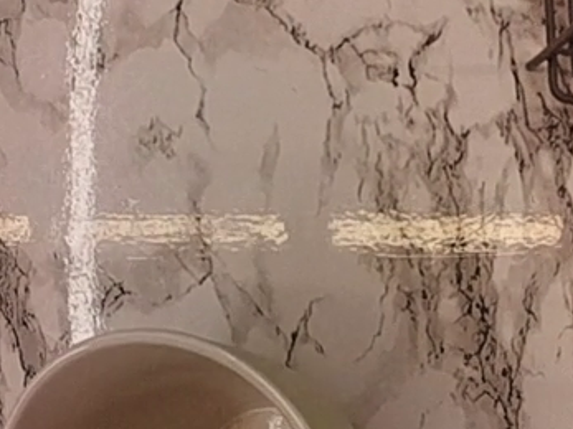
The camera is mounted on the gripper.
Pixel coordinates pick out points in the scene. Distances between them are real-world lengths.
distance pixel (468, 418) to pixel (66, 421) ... 15 centimeters.
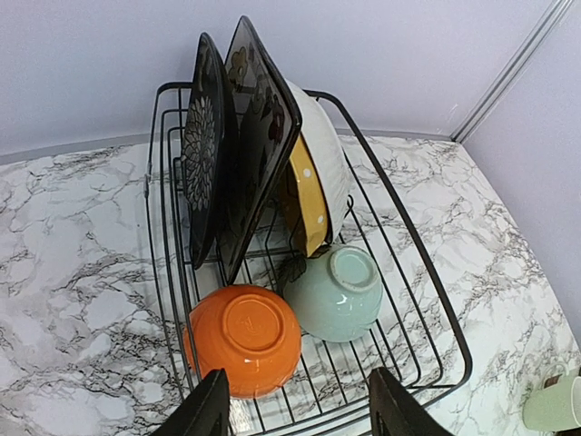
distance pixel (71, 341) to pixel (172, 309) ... 12 centimeters.
